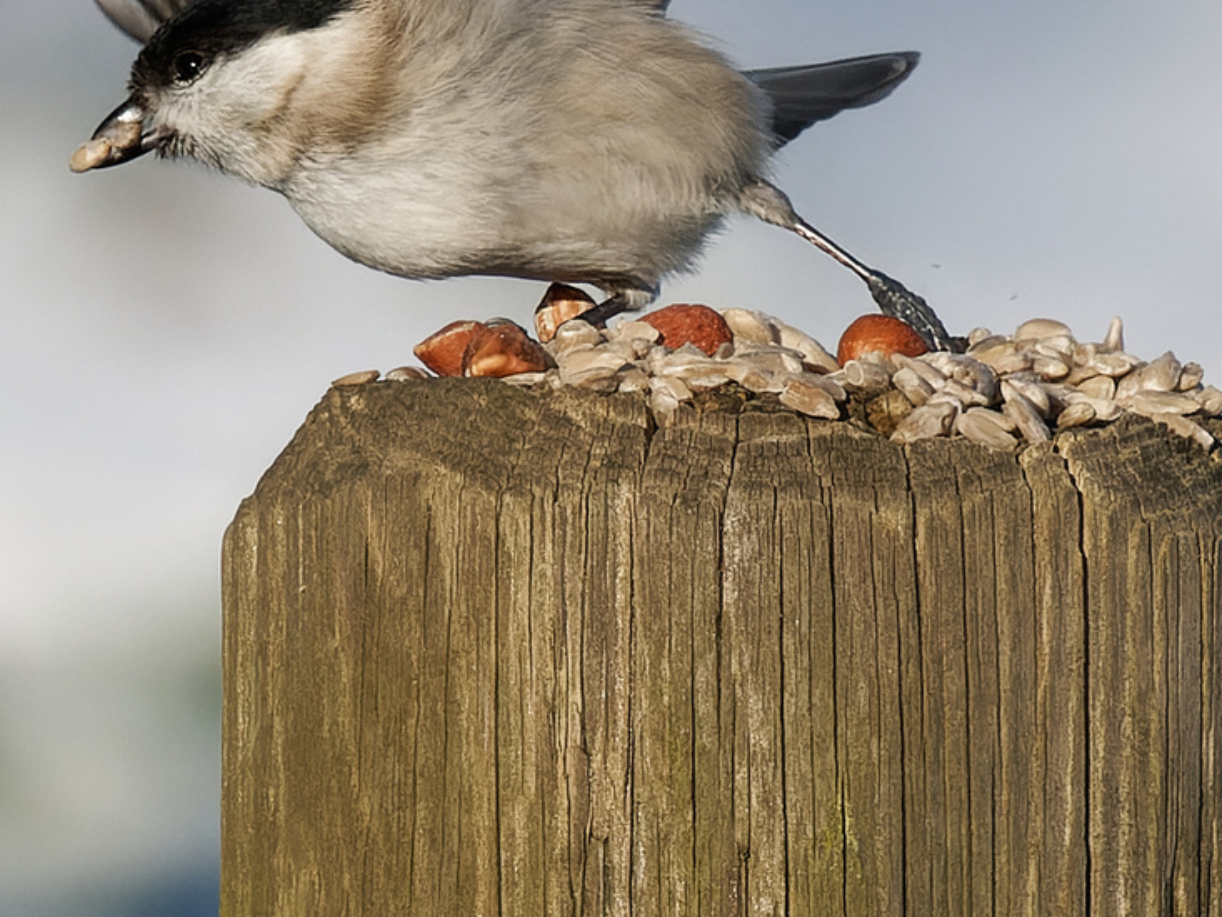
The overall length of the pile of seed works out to 107mm.
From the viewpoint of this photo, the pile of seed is 362mm away.
